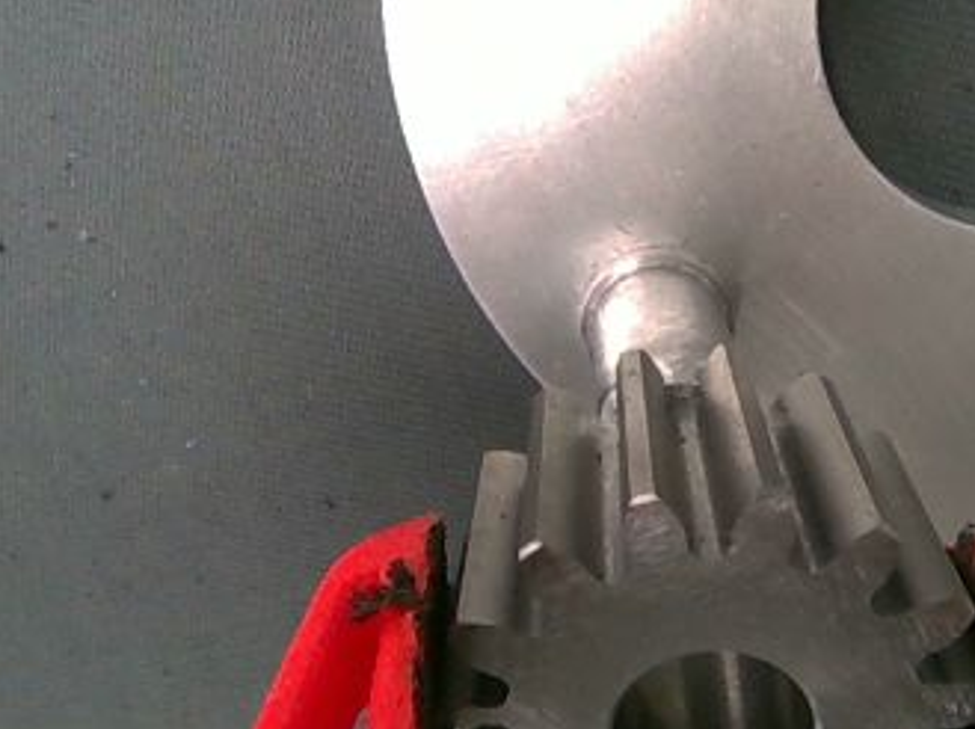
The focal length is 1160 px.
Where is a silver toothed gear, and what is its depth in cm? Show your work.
Pixel: (715, 608)
Edges: (456, 634), (963, 648)
Apparent size = sqrt((963 - 456)^2 + (648 - 634)^2) = 507 px
Real size: about 3.6 cm
Depth = focal length * real size / apparent size = 1160 * 3.6 / 507 = 8.2 cm
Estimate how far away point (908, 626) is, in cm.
7.9
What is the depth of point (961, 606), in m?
0.078
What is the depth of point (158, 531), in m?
0.149
